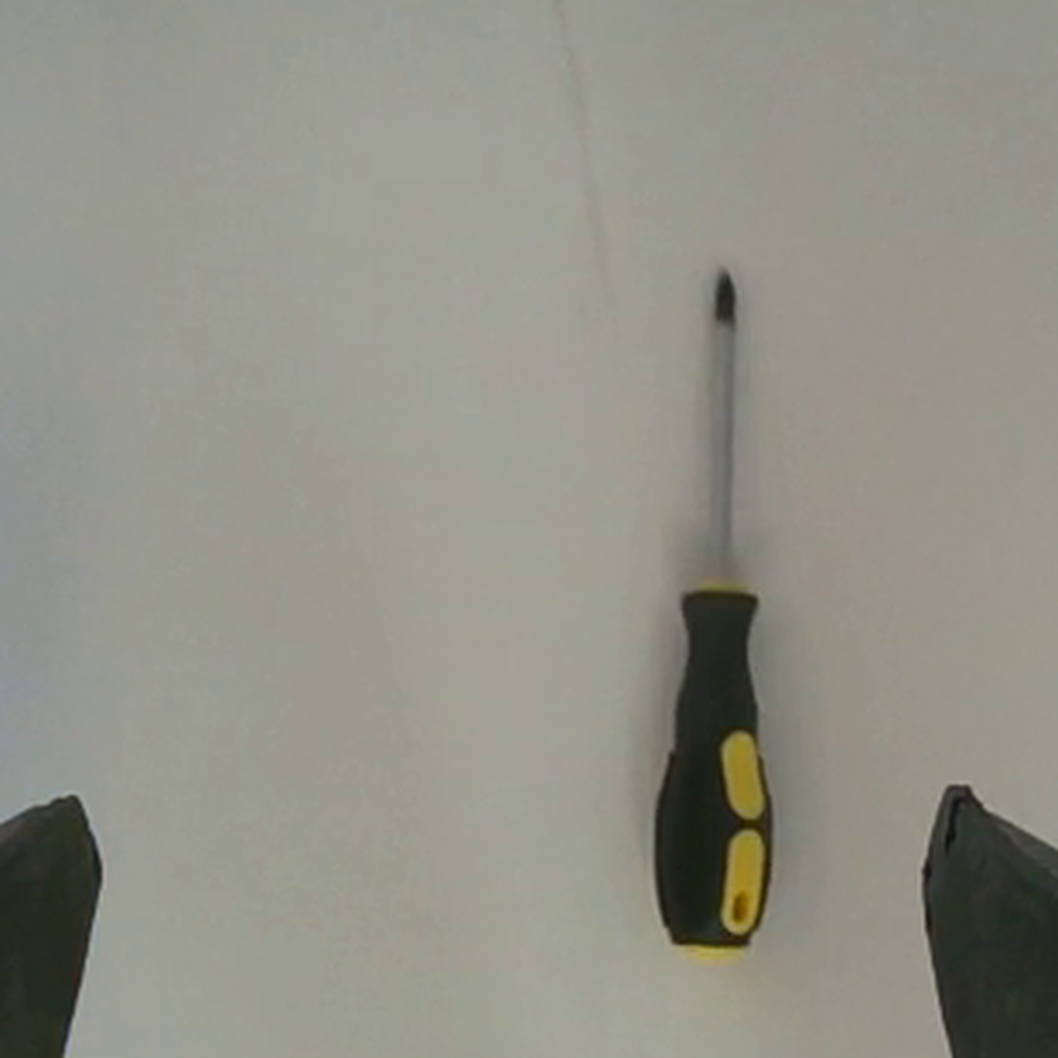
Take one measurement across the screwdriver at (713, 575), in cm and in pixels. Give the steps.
Real span: about 15.3 cm
Edges: (713, 288), (713, 950)
Span in the image = 950 - 288 = 662 px
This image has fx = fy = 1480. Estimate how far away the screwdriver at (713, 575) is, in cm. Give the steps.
Depth = focal length * real span / span in the image = 1480 * 15.3 / 662 = 34.2 cm
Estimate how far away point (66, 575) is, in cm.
35.2
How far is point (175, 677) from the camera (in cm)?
35.0
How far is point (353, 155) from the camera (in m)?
0.353
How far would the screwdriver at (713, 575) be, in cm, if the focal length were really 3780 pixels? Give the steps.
Depth = focal length * real span / span in the image = 3780 * 15.3 / 662 = 87.4 cm
